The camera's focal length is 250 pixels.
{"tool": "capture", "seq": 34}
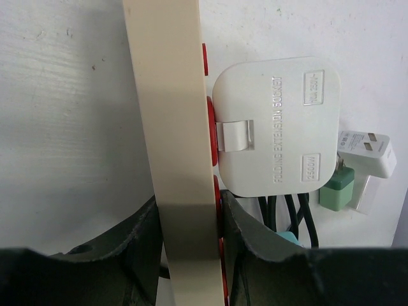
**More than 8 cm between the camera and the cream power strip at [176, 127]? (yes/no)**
yes

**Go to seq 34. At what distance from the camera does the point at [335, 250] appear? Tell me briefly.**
About 3.4 cm from the camera.

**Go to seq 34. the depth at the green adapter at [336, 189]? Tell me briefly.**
Close to 29.0 cm.

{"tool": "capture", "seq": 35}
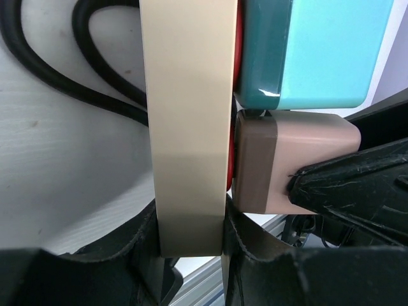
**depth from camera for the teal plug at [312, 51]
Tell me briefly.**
Close to 7.7 cm.

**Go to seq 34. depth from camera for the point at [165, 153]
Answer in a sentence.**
The depth is 10.8 cm.

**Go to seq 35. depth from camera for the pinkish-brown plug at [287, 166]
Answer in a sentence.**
I'd say 10.0 cm.

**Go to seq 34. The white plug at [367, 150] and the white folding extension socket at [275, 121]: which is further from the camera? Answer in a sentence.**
The white plug lies farther out.

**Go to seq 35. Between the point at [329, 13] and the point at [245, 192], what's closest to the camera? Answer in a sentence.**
It's the point at [329, 13].

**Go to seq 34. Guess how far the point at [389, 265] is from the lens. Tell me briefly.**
Approximately 3.2 cm.

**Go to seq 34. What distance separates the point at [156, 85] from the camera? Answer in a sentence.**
The depth is 9.8 cm.

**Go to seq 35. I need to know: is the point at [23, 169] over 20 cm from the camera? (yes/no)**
no

